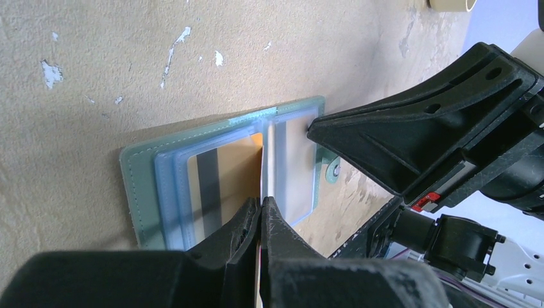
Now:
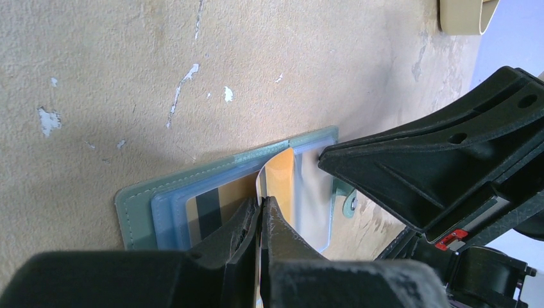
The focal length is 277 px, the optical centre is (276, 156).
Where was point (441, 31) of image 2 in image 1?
[430, 7]
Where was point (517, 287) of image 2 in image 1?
[487, 253]
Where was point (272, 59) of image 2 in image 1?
[261, 27]
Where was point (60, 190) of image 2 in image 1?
[64, 140]
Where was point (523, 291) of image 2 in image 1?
[492, 256]
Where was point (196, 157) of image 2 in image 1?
[189, 117]
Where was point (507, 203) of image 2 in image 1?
[474, 166]
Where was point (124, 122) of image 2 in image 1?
[121, 80]
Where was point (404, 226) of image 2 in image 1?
[387, 198]
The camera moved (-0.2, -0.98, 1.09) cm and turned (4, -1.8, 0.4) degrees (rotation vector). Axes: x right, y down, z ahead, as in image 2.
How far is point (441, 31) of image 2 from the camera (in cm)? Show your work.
Match in image 1: (430, 7)
Lens distortion: small
With the camera's turn undone = (430, 7) rotated by (-4, 1.8, -0.4) degrees = (435, 28)
Parallax in x = 435 - 441 = -6 px, too small to triangulate
Depth by eye ≈ 35.1 cm
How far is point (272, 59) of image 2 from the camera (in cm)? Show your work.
Match in image 1: (261, 27)
Lens distortion: small
With the camera's turn undone = (261, 27) rotated by (-4, 1.8, -0.4) degrees = (269, 50)
Parallax in y = 50 - 59 = -9 px, too small to triangulate
Depth by eye ≈ 15.0 cm
